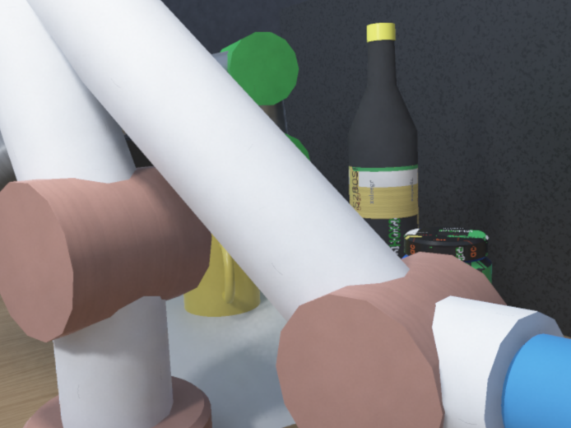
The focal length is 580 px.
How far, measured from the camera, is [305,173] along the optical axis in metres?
0.290

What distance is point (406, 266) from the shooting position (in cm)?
29.2

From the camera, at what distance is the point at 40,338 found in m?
0.301

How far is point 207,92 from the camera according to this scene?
29.3 cm

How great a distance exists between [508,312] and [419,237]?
16.7 centimetres

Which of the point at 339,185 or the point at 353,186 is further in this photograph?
the point at 339,185

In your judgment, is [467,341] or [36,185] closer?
[467,341]

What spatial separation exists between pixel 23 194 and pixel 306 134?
3.423 feet

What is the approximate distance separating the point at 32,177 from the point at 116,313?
0.284ft

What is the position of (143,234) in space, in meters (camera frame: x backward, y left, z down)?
(-0.305, 0.076, 0.011)

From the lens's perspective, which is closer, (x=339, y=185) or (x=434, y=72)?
(x=434, y=72)

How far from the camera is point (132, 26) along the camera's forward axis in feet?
0.986

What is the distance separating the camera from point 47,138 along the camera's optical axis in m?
0.308

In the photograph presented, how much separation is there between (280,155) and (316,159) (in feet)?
3.281

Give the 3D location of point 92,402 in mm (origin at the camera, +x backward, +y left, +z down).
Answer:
(-315, 106, 103)

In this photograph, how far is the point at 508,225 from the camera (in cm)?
88.8

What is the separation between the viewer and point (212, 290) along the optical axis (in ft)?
2.001
